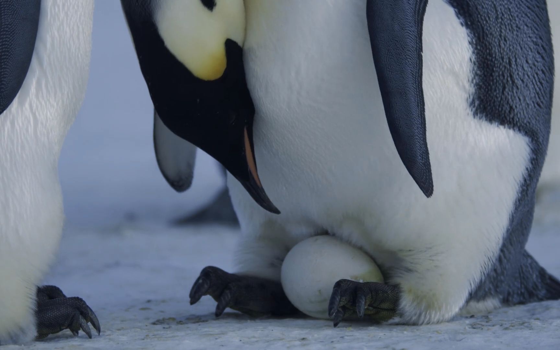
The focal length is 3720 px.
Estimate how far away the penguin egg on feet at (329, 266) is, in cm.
371.1
